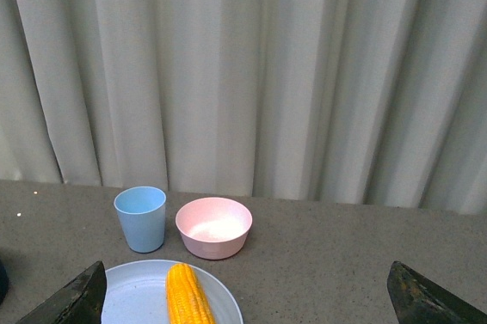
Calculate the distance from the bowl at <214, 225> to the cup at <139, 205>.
13.1 cm
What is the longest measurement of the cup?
10.3 cm
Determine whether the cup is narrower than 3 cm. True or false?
false
